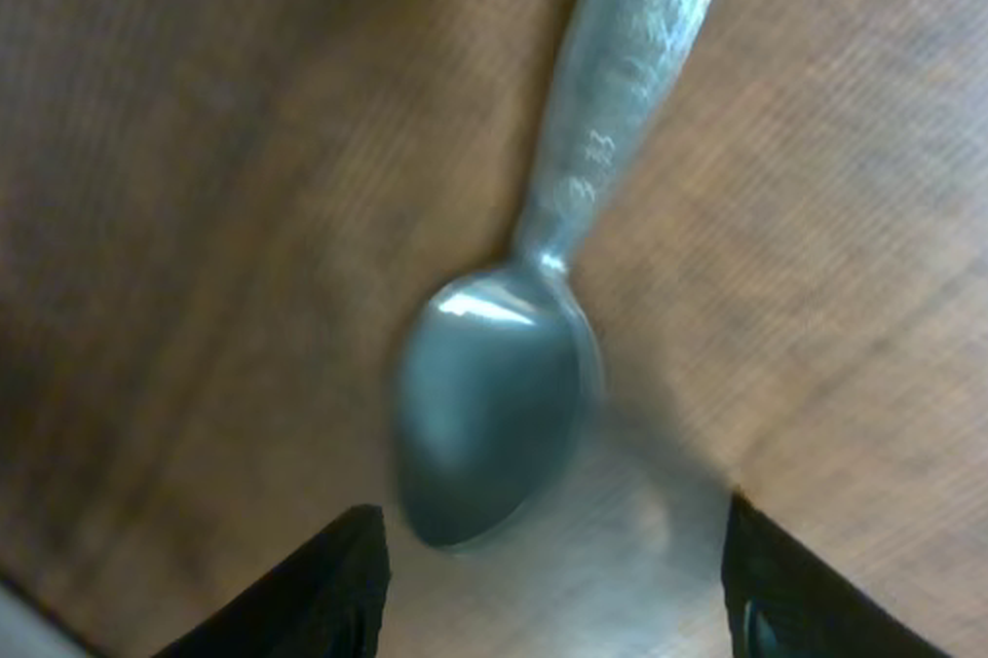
Along the direction of approach, how far does the spoon located at column 499, row 376 lie ahead of the tips? Answer in a sentence. The spoon located at column 499, row 376 is 0.4 in ahead.
Is the closest approach of the TCP's axis to the spoon located at column 499, row 376 within 2 in? Answer yes or no. Yes
